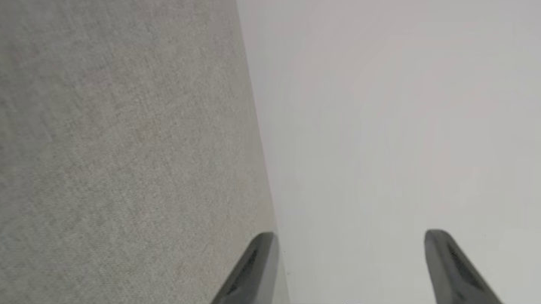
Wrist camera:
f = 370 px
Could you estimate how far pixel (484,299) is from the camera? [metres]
Approx. 0.062 m.
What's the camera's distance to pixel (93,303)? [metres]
Approx. 0.176 m.
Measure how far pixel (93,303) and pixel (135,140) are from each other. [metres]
Approx. 0.079 m.
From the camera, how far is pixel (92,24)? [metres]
Approx. 0.184 m.
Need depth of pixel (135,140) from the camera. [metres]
Approx. 0.206 m.
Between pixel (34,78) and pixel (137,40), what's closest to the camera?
Pixel (34,78).
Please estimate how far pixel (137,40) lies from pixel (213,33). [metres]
Approx. 0.103 m.
